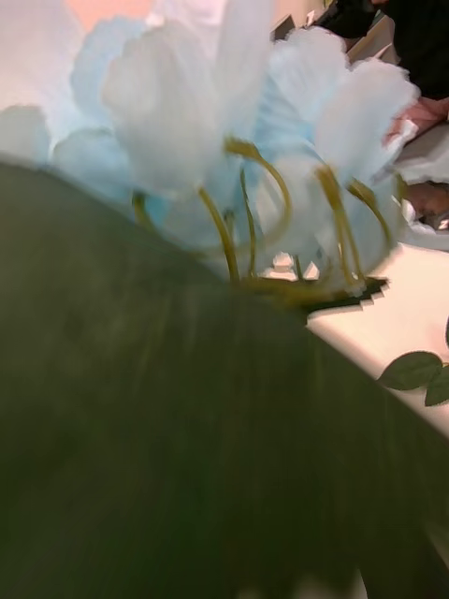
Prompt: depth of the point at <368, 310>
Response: 53.4 centimeters.

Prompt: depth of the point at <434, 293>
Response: 48.4 centimeters.

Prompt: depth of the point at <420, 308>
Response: 48.1 centimeters.

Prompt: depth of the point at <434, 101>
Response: 121.2 centimeters.

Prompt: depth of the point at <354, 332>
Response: 52.2 centimeters.

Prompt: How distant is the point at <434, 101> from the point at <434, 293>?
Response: 107.0 centimeters.

